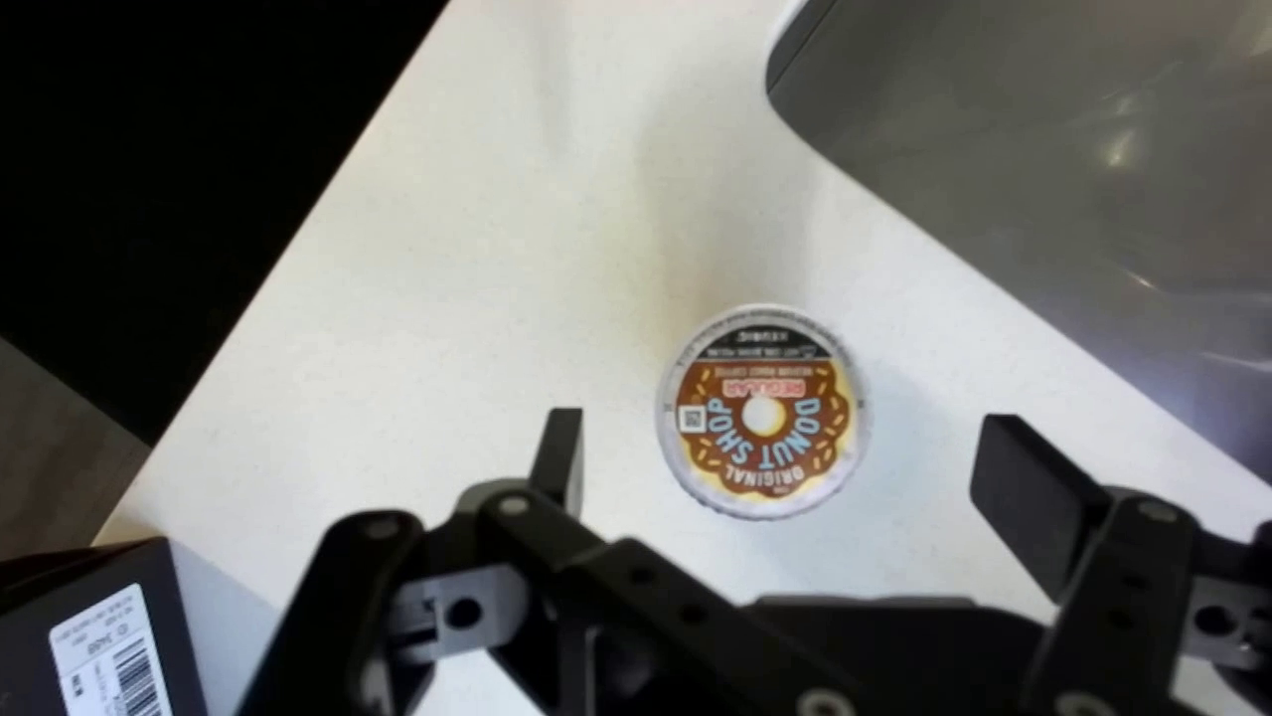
For the brown-lidded Donut Shop coffee pod, the width is 4.7 cm.
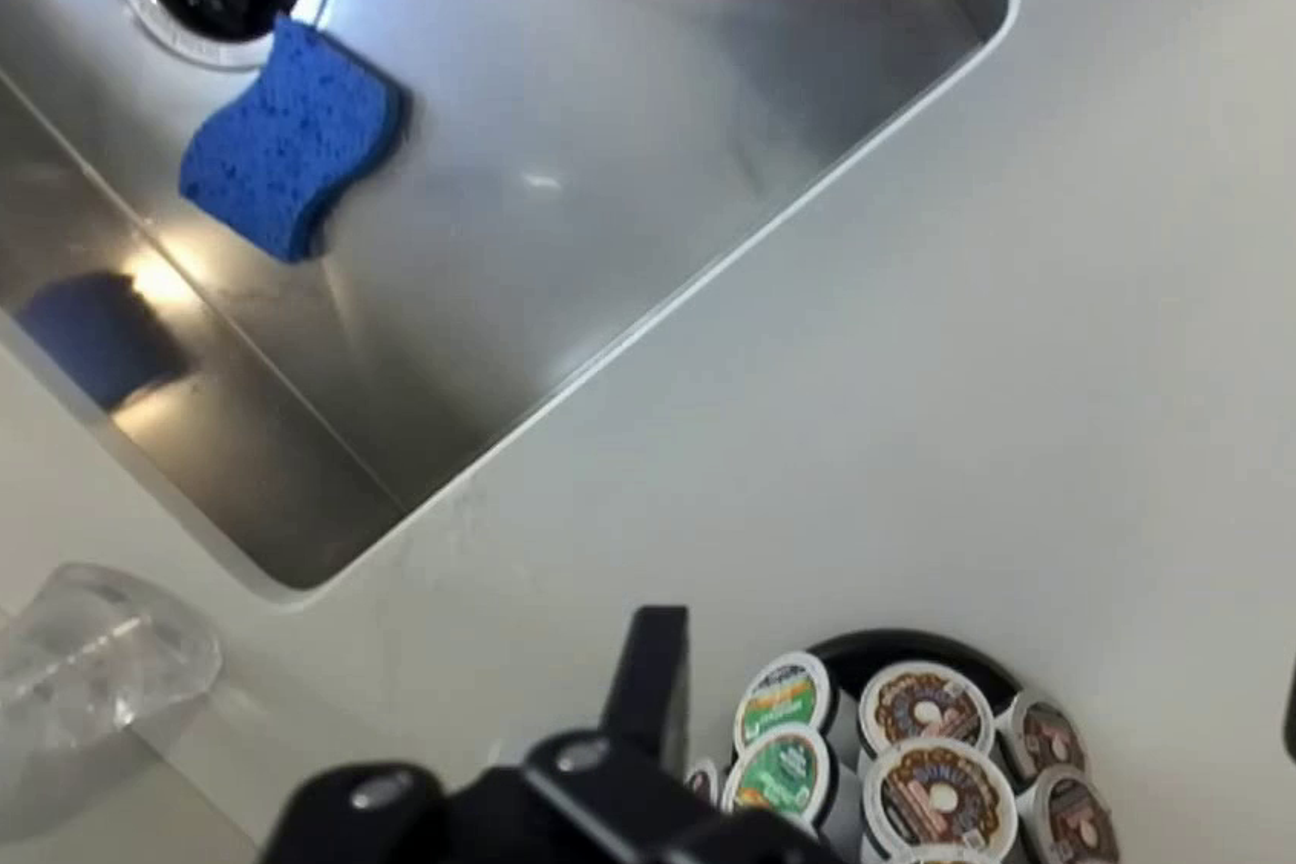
For the blue sponge at x=282, y=149, the width is 7.1 cm.
